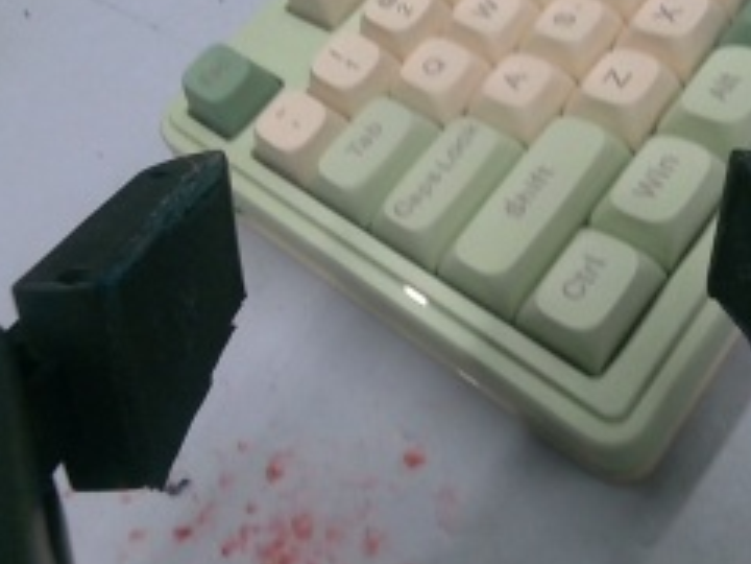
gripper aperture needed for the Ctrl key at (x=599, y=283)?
0.6 inches
